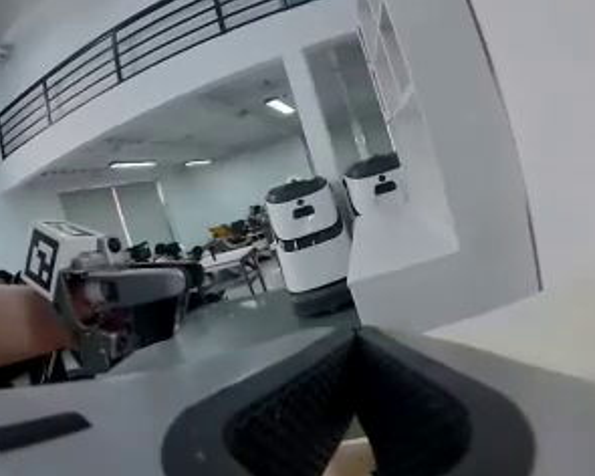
Determine whether pixel (117, 25) is positioned farther from the camera than pixel (388, 321).
yep
Is pixel (347, 132) farther from the camera than pixel (505, 214), or is it the other way around?
pixel (347, 132)
Depth of pixel (253, 65) from the viewer in m?
about 2.85 metres
Need depth of pixel (329, 269) from the camera. In m, please.
about 2.40 metres
Tell me if pixel (212, 319) is nearer to the camera than 4 metres.
yep
